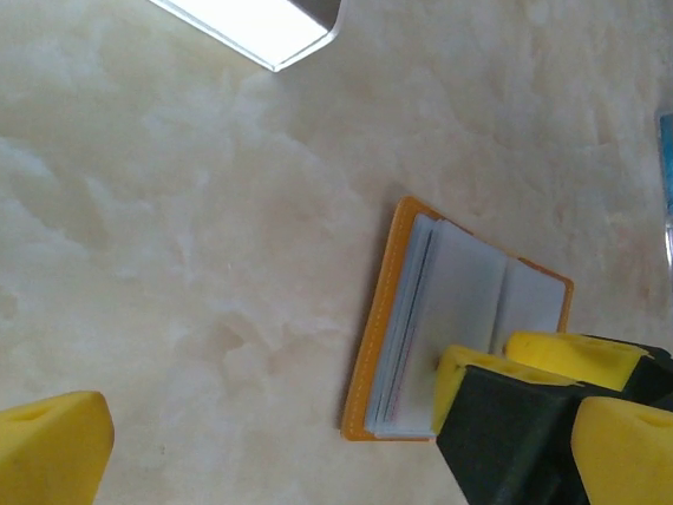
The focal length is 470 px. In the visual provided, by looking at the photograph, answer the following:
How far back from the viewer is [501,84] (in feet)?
0.829

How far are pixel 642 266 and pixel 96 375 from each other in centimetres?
40.0

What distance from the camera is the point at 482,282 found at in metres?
0.228

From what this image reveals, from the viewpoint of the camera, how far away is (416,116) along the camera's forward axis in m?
0.214

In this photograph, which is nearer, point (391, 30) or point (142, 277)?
point (142, 277)

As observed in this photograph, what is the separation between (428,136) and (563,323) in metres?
0.155

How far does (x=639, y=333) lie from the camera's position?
0.373 m

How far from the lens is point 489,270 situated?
0.231m

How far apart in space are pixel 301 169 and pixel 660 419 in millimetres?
135

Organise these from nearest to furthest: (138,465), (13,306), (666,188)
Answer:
(13,306)
(138,465)
(666,188)

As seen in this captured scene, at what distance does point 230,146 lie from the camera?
16.0cm

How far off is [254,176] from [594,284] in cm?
26.8

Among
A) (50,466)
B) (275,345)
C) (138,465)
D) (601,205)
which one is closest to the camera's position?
(50,466)

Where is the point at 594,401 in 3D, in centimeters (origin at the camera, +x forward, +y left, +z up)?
(8.8, -4.9, -2.9)

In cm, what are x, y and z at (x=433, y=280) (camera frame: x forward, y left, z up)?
(20.3, -4.3, -1.2)

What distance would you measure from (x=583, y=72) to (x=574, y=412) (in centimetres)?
25.3

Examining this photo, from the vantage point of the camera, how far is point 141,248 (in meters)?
0.144

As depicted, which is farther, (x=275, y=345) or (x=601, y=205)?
(x=601, y=205)

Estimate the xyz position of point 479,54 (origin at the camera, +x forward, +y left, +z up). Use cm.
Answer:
(24.1, -7.5, 10.4)

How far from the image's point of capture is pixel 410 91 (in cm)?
21.1

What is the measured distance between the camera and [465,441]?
170 mm

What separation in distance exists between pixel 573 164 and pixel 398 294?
18.3 centimetres

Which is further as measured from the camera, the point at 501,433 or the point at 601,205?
the point at 601,205
